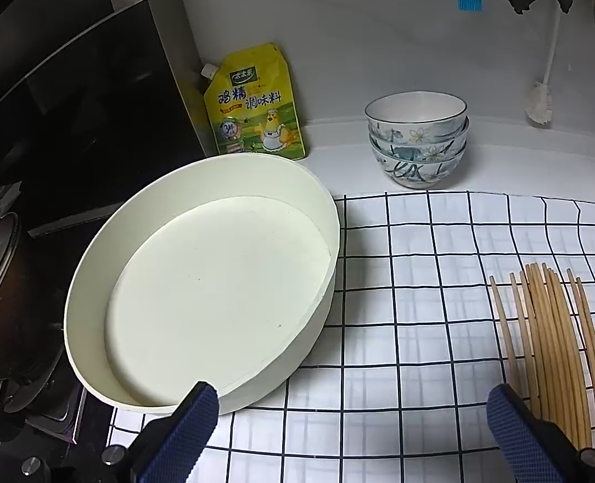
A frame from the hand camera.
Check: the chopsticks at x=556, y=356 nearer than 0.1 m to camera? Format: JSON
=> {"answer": false}
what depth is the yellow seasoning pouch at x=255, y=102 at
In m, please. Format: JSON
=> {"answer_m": 0.441}
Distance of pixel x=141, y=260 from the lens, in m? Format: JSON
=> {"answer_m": 0.377}
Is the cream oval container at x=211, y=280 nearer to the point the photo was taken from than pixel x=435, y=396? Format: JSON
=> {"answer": false}
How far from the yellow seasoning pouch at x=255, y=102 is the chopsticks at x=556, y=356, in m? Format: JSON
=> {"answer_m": 0.466}
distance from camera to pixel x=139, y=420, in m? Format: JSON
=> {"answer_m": 0.264}
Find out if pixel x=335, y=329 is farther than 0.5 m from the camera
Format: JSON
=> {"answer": false}
